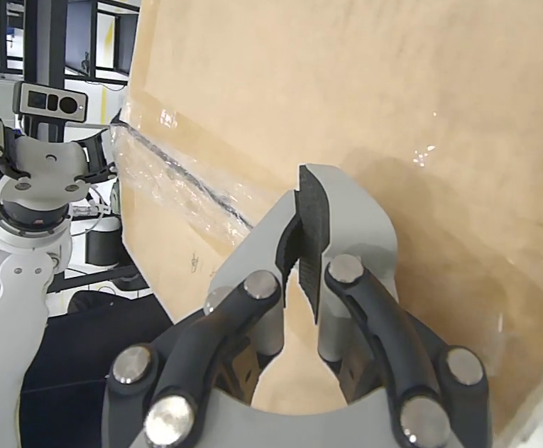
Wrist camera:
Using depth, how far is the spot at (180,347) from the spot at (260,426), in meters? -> 0.022 m
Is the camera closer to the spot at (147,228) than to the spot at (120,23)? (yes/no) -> yes
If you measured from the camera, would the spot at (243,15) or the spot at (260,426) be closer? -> the spot at (260,426)
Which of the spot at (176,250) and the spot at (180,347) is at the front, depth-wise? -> the spot at (180,347)
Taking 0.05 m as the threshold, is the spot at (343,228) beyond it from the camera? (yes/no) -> yes
